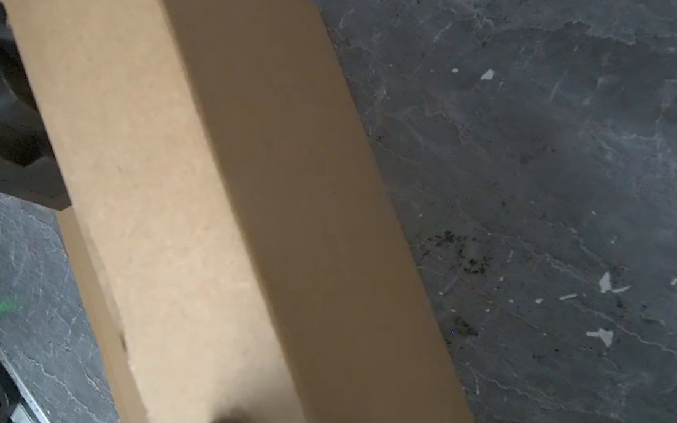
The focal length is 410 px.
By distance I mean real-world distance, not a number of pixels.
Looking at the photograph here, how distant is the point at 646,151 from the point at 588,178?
25 millimetres

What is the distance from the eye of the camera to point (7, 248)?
34.5 centimetres

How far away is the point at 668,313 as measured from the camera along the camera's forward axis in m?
0.20

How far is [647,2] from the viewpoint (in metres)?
0.19

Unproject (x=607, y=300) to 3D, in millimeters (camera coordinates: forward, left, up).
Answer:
(206, -129, -40)

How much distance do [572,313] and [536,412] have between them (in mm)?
52

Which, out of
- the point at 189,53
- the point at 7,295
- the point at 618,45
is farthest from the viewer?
the point at 7,295

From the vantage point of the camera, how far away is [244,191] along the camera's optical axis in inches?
3.60

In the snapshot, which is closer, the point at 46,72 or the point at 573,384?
the point at 46,72

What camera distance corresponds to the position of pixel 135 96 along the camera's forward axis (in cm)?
9.1

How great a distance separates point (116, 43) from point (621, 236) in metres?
0.22

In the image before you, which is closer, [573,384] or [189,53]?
[189,53]

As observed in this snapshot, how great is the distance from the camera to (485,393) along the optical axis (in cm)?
22.7

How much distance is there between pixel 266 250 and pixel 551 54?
18.2 cm

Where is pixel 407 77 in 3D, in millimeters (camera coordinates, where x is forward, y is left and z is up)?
(228, -37, 68)

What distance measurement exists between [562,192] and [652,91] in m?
0.05

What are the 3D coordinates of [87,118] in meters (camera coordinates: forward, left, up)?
(0.095, 0.060, 0.021)

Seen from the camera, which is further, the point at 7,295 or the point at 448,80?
the point at 7,295

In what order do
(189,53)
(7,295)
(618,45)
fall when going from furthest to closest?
(7,295) > (618,45) > (189,53)

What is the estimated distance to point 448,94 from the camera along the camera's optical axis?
0.22 m

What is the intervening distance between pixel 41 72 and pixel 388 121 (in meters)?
0.17

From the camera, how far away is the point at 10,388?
1.151 ft

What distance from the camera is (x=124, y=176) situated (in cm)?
9.3
